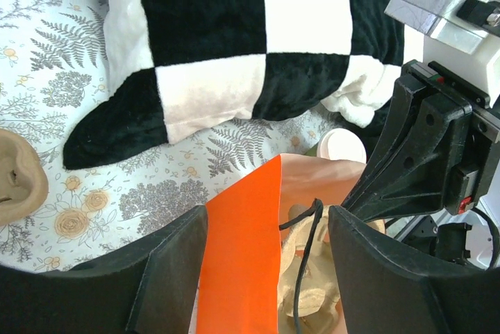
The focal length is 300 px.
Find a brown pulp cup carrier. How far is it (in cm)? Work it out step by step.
Pixel: (13, 187)
Edge pixels: (13, 133), (13, 221)
Apparent size = 221 − 133 = 88 px
Real size ≈ 10.0 cm
Distance = focal length × real size / apparent size = 300 × 10.0 / 88 = 34.1 cm
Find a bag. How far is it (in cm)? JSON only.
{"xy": [242, 291], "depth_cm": 27.6}
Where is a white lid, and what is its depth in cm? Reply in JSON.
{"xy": [340, 146], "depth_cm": 47.7}
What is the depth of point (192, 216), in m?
0.126
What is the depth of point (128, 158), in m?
0.437
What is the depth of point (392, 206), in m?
0.232
